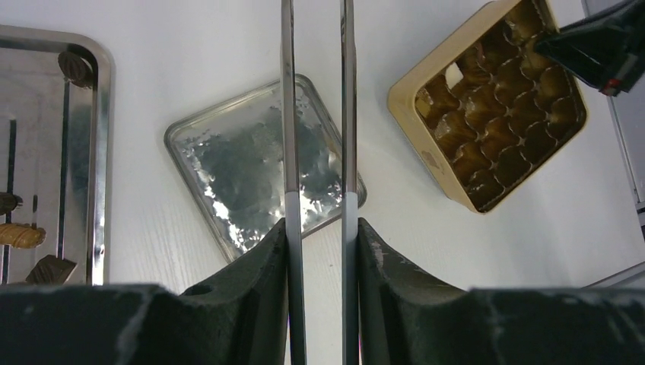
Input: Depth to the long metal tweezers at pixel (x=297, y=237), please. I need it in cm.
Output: 12.3cm
